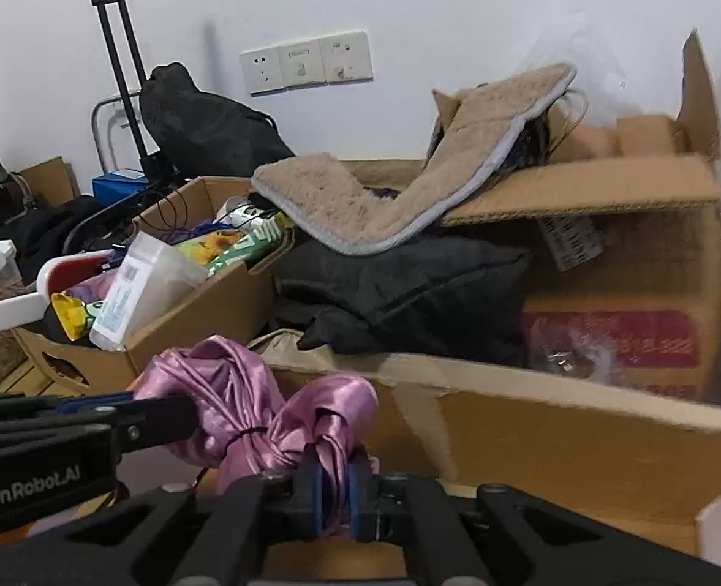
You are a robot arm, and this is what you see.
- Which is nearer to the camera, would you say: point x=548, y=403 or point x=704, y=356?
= point x=548, y=403
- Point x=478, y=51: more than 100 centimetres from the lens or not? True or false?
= False
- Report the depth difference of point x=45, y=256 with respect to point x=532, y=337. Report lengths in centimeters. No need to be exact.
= 31
